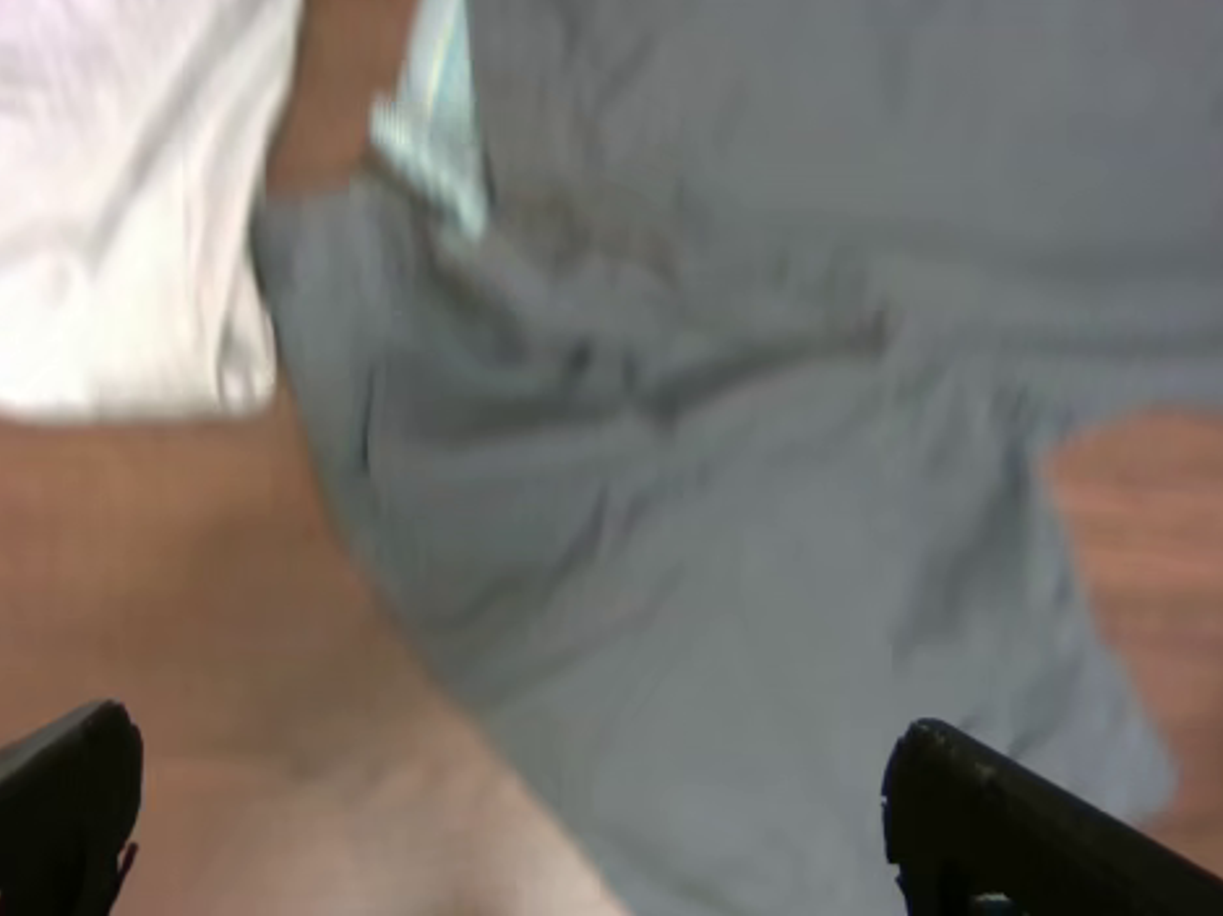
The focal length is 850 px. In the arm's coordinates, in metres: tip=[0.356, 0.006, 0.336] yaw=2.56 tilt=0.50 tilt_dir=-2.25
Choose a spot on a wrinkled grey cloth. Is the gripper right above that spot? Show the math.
Wrinkled grey cloth: at (924, 215)
Going straight down, the gripper lands at: (480, 540)
Error right in the image ~ 0.236 m
Error up in the image ~ 0.177 m
Image right, in the arm's axes = (cos(yaw), sin(yaw)) = (cos(2.56), sin(2.56)) = (-0.836, 0.549)
Image up, in the arm's axes = (-sin(yaw), cos(yaw)) = (-0.549, -0.836)
Move = error right * image right + error up * image up = 0.236 * (-0.836, 0.549) + 0.177 * (-0.549, -0.836) = (-0.294, -0.018) m
New position = tip + move = (0.356, 0.006) + (-0.294, -0.018) = (0.062, -0.012) m
Length of the move = sqrt((-0.294)**2 + (-0.018)**2) = 0.295 m
Lined up (within 0.02 m)? 0.295 >= 0.02, so no
